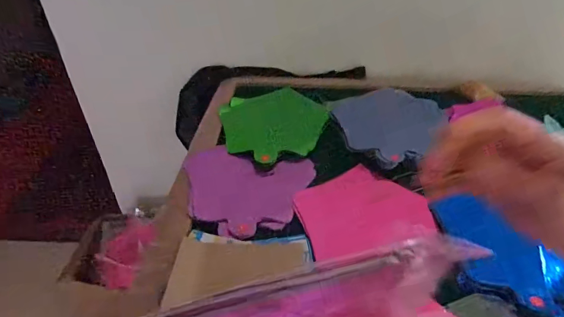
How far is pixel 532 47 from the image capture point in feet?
5.774

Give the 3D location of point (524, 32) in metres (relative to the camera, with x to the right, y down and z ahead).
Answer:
(1.135, -0.590, 1.779)

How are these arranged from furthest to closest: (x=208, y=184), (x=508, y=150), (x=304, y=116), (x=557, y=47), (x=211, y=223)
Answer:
(x=557, y=47) > (x=304, y=116) > (x=208, y=184) > (x=211, y=223) > (x=508, y=150)

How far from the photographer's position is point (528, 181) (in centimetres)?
24.5

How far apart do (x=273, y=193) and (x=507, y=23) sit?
1.736 m

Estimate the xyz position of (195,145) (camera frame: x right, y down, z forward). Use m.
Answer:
(-0.179, -0.026, 0.789)

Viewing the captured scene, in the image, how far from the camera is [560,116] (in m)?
0.865

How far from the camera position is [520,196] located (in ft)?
0.826

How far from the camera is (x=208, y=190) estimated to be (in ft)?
2.190

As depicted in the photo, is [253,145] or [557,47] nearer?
[253,145]

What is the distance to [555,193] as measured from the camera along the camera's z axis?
240mm

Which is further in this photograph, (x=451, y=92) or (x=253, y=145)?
(x=451, y=92)

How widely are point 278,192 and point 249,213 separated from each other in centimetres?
7.0

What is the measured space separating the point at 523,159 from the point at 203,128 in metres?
0.685

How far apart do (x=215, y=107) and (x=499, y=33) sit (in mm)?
1633

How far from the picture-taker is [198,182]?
683 millimetres

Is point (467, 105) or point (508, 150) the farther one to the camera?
point (467, 105)

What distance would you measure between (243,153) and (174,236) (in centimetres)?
22.7

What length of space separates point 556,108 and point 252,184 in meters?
0.719

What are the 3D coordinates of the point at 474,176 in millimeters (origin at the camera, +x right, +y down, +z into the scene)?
(131, 12, 258)

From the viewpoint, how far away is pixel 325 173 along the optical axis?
71.7 centimetres

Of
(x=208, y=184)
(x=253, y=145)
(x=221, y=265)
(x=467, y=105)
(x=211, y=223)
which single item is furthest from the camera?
(x=467, y=105)

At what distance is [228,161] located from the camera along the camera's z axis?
0.731m
